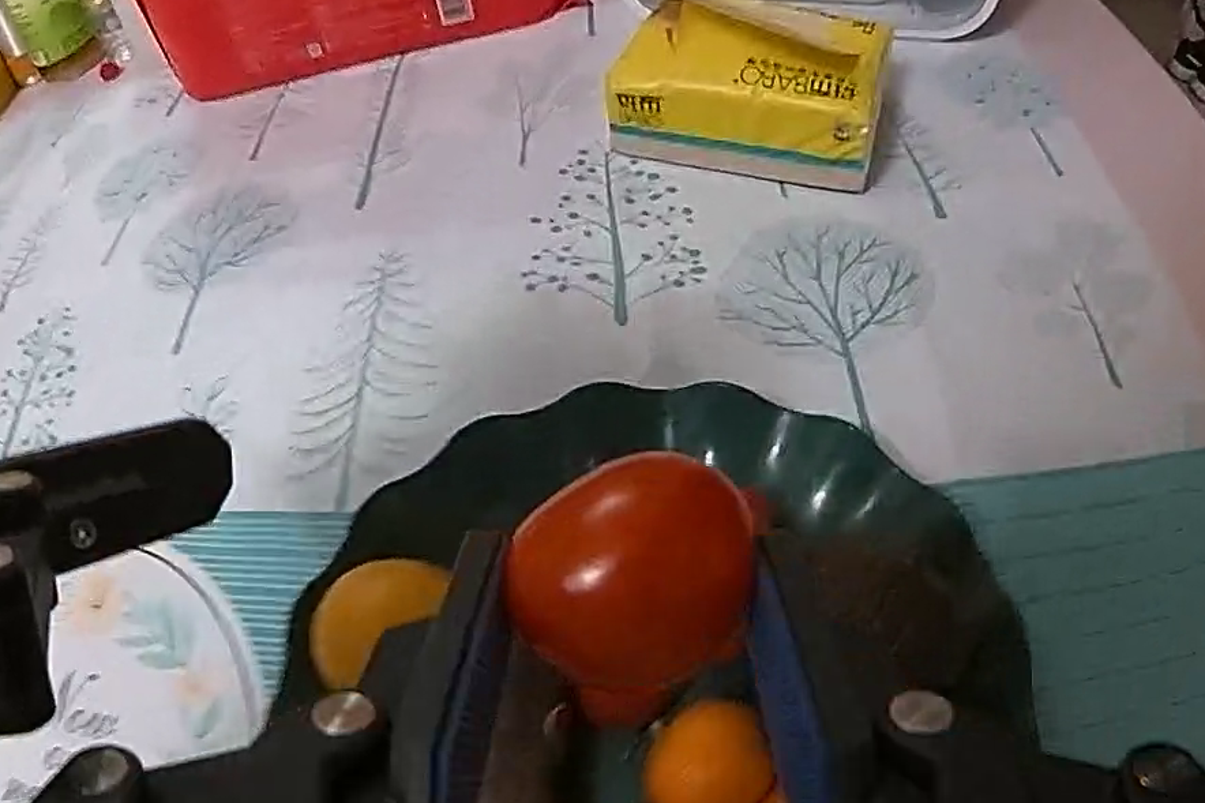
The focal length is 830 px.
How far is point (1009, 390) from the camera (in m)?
0.313
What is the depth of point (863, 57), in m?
0.383
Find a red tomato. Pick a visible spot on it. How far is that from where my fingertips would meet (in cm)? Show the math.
Where the fingertips would meet: at (634, 566), depth ≈ 12.9 cm
Red tomato: at (633, 559), depth ≈ 10.4 cm
Forward = object depth - fingertip depth = 10.4 - 12.9 = -2.5 cm
Right of the fingertips ≈ 0.0 cm
Down from the fingertips ≈ -0.8 cm
Total distance = √(forward² + right² + down²) = √((-2.5)² + 0.0² + (-0.8)²) = 2.6 cm
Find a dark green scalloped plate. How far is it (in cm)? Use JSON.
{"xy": [898, 491], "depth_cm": 26.3}
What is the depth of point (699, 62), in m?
0.383
